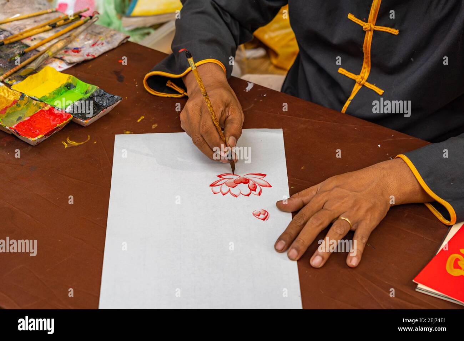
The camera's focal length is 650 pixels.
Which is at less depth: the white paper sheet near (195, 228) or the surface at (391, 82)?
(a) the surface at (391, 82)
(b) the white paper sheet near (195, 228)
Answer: (b) the white paper sheet near (195, 228)
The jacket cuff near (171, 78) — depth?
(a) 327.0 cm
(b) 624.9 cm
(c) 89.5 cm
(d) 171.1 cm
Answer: (c) 89.5 cm
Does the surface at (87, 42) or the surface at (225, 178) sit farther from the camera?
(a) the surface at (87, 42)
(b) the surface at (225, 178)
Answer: (a) the surface at (87, 42)
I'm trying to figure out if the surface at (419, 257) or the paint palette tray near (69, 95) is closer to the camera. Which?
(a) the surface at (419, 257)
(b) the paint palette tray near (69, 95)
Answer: (a) the surface at (419, 257)
